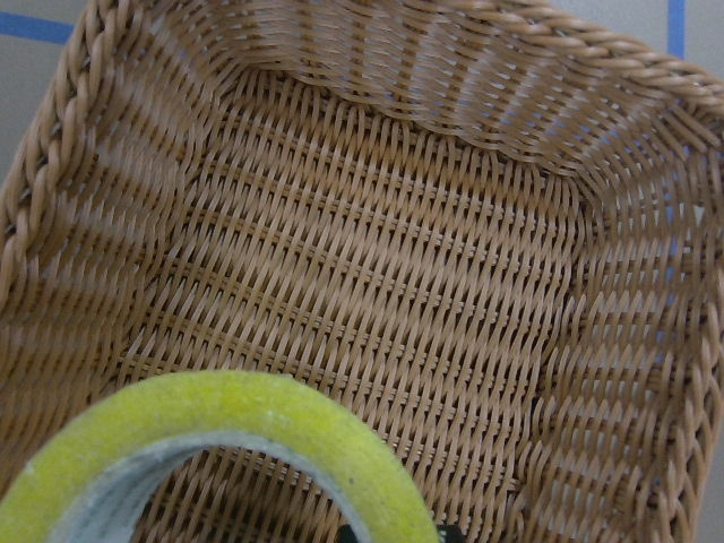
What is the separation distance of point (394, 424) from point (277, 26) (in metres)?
0.171

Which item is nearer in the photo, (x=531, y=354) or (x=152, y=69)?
(x=152, y=69)

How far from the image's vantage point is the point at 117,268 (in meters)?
0.197

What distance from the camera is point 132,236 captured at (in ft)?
0.661

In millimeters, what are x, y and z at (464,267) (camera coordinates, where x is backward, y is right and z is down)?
(-234, 46, -3)

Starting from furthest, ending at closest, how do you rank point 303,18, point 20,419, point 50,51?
point 50,51, point 303,18, point 20,419

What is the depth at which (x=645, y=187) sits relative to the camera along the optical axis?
222 mm

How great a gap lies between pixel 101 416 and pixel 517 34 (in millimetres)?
180

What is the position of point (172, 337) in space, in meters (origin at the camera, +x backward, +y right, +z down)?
(-0.214, -0.077, 0.026)

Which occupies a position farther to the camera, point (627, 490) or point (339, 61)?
point (339, 61)

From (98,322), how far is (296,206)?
0.091 meters

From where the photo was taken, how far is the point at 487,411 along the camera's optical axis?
0.229 meters

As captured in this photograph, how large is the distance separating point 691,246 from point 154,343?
21.6 centimetres

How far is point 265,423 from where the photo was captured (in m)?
0.104

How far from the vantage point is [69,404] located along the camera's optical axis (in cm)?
19.1

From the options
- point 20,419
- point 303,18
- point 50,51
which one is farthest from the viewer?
point 50,51

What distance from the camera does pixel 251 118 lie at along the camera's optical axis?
0.231 m

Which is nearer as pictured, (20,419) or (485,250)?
(20,419)

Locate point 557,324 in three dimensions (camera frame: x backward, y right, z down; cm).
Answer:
(-23.7, 8.8, 2.3)

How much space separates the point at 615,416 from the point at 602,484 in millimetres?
26

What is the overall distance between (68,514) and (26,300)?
87 mm

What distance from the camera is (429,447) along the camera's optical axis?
0.222 meters

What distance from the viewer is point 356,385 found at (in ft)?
0.734
